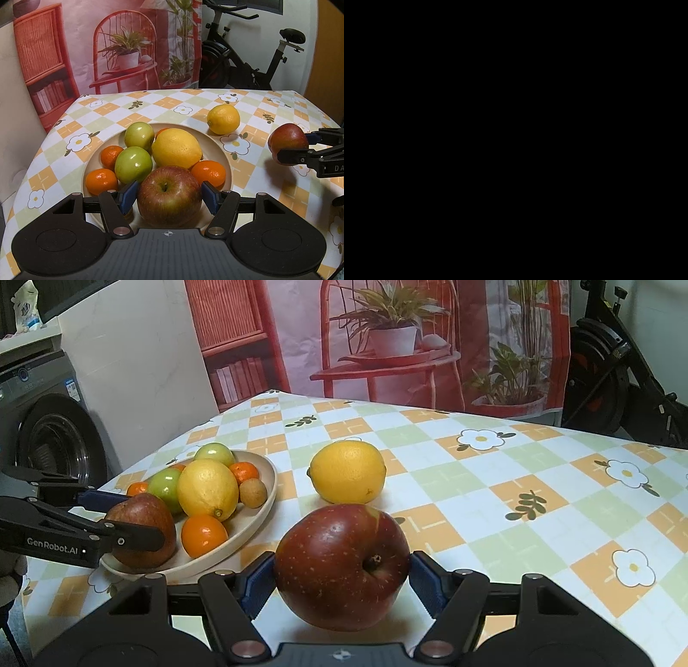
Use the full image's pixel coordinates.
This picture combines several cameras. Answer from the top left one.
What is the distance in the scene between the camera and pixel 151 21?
698 millimetres

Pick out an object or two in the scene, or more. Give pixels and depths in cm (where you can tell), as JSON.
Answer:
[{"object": "large lemon", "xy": [176, 148], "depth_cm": 18.3}, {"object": "red-green apple", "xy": [169, 197], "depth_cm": 12.1}, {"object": "exercise bike", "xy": [247, 62]}, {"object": "beige plate", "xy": [210, 149], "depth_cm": 23.2}, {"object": "printed backdrop", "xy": [120, 43], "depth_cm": 65.3}]

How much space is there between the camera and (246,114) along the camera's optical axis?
34.3 centimetres

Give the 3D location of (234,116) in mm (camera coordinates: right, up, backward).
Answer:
(110, 49, -254)

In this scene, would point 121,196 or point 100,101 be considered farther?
point 100,101

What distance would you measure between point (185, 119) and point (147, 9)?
76.6 cm

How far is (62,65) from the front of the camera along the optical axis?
49.0 cm

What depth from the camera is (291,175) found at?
20.3cm

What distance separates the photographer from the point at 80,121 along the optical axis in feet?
1.11

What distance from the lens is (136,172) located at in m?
0.18

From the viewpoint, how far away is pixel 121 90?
800 millimetres

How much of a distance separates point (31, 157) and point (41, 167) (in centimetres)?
82.7

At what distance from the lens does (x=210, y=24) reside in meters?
1.03

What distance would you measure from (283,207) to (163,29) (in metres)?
1.04

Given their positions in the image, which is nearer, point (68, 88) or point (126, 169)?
point (126, 169)

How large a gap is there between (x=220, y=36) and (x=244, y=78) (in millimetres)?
398

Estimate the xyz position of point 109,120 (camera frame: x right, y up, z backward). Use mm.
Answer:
(-131, 54, -333)

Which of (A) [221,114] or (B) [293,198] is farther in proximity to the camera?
(A) [221,114]
